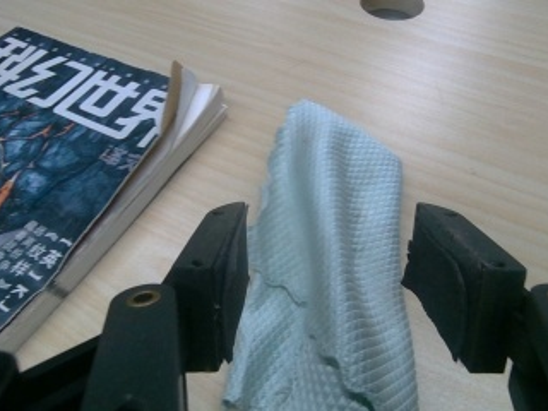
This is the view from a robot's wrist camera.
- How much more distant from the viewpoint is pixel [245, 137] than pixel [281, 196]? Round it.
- roughly 3 centimeters
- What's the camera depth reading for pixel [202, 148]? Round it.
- roughly 21 centimeters
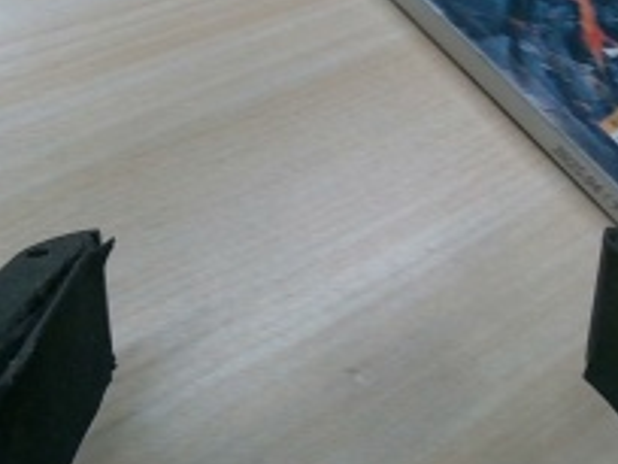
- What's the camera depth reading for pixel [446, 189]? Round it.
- roughly 14 centimeters
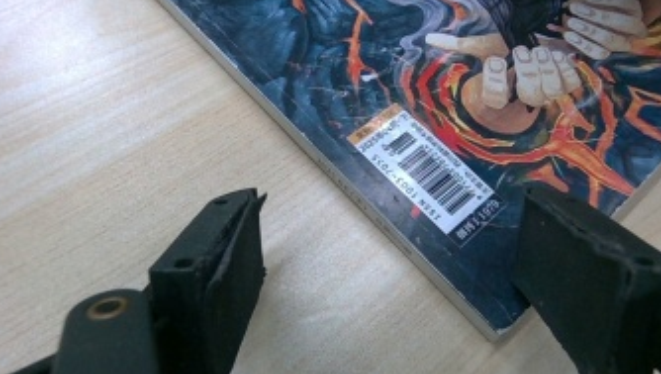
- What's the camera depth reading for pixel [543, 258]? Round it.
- roughly 8 centimeters
